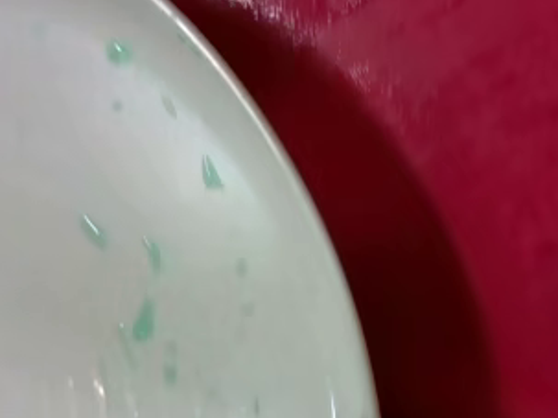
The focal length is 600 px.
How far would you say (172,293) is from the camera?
0.347ft

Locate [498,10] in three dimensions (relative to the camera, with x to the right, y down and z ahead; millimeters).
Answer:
(30, -28, 80)

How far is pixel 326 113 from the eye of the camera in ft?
0.302

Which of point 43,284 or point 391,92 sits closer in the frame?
point 391,92

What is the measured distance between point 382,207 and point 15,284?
7.4 centimetres

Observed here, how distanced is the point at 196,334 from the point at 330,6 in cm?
5.8

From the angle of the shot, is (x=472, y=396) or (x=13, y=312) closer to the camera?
(x=472, y=396)

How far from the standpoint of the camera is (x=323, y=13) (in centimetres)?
9.1

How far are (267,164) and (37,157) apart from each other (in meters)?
0.047

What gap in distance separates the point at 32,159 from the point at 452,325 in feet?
0.264

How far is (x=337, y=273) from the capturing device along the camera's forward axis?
91 millimetres

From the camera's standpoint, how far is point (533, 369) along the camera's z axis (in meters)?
0.083

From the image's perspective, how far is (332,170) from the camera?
0.093 m

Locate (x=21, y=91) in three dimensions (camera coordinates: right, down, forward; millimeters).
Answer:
(-45, -21, 116)

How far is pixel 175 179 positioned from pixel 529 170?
0.185ft

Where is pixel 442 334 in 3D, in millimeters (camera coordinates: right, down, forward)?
(25, 19, 89)

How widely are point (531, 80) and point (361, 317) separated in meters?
0.044

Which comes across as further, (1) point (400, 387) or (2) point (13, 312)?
(2) point (13, 312)

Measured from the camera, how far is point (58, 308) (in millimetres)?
118

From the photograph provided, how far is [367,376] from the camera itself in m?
0.089

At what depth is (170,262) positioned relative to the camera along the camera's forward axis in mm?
105
